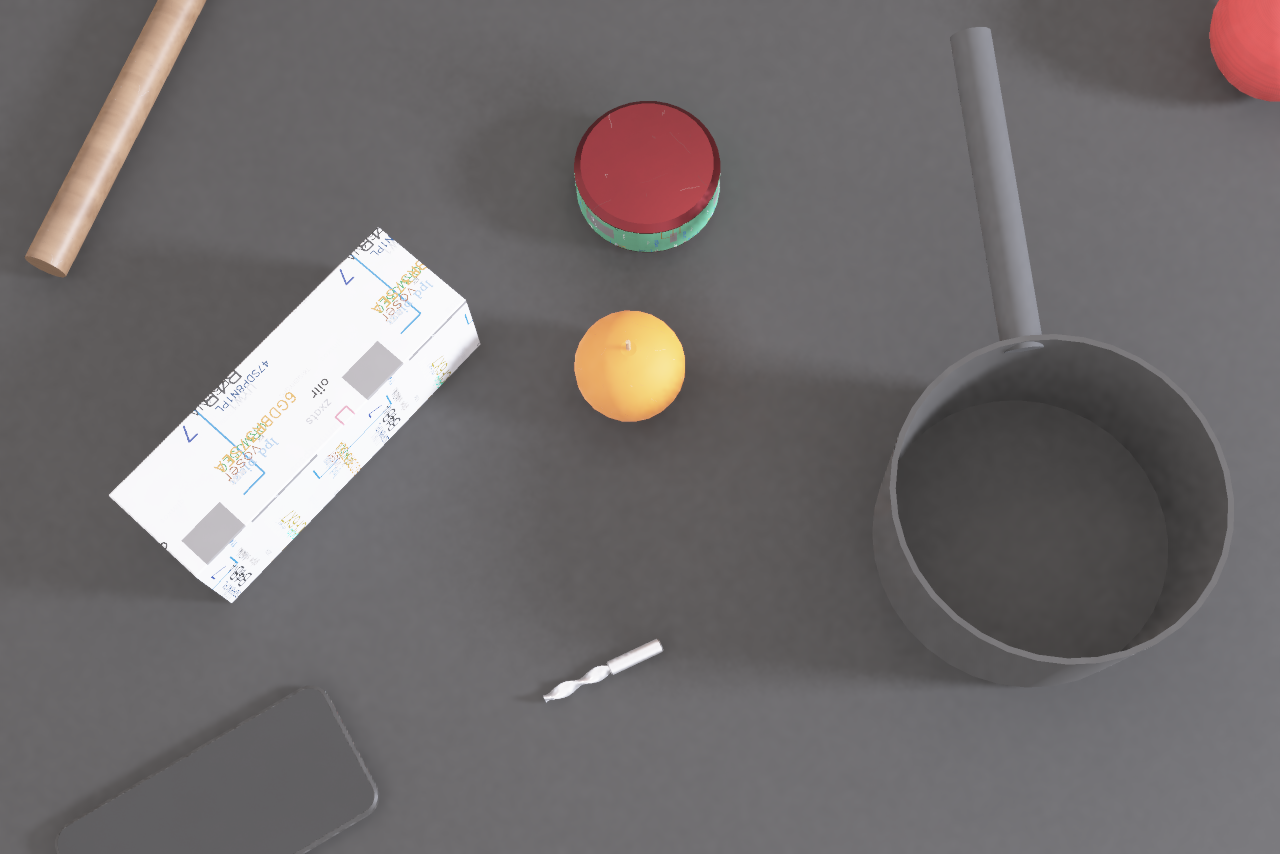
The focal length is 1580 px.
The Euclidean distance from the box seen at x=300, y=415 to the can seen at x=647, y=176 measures 24.2 cm.
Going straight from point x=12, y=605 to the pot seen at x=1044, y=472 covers 57.9 cm.
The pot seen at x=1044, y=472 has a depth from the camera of 88.4 cm.
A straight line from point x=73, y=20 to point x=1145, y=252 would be 67.1 cm long.
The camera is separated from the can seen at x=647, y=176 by 91.0 cm.
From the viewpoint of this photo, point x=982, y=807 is 83.5 cm away.
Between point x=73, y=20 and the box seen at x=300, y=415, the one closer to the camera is the box seen at x=300, y=415.
